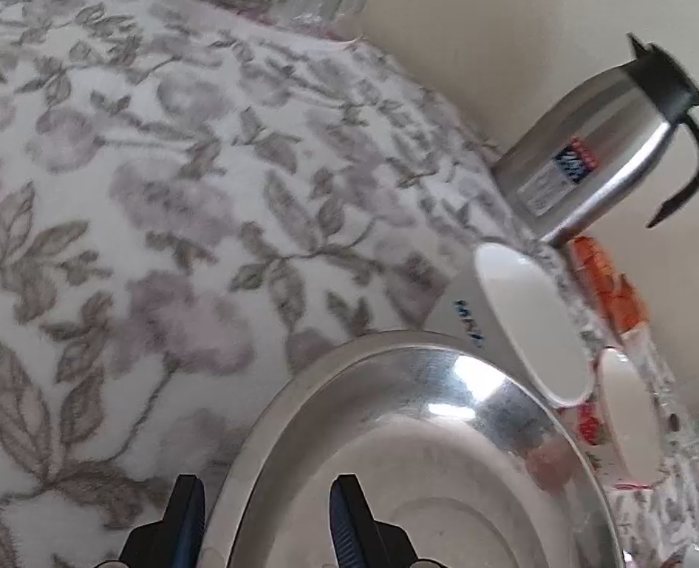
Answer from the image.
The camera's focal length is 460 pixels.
> What's the camera-distance offset of the spot at pixel x=635, y=296 beyond the spot at pixel x=91, y=224? Reply in plain English.
The offset in depth of the spot at pixel x=635, y=296 relative to the spot at pixel x=91, y=224 is 291 millimetres.
> Given the spot at pixel x=627, y=346 and the spot at pixel x=135, y=440, return the one closer to the camera. Reply in plain English.
Of the spot at pixel x=627, y=346 and the spot at pixel x=135, y=440, the shallower in depth is the spot at pixel x=135, y=440.
> Is the spot at pixel x=386, y=128 nearer to the camera than the spot at pixel x=163, y=377, or the other way round? Reply in plain English.
Comparing the spot at pixel x=163, y=377 and the spot at pixel x=386, y=128, the smaller distance from the camera belongs to the spot at pixel x=163, y=377.
> depth from camera for the spot at pixel x=453, y=222
Reply in plain English.
From the viewpoint of this photo, the spot at pixel x=453, y=222 is 392 millimetres away.
> Length of the straight line joining the spot at pixel x=635, y=296 and the spot at pixel x=135, y=440? Reply in plain English.
The spot at pixel x=635, y=296 and the spot at pixel x=135, y=440 sit about 570 millimetres from each other.
> Can you estimate how far the spot at pixel x=453, y=222 is from the spot at pixel x=386, y=128? Reply in plain English.
The 3D distance between the spot at pixel x=386, y=128 and the spot at pixel x=453, y=222 comes to 116 millimetres.
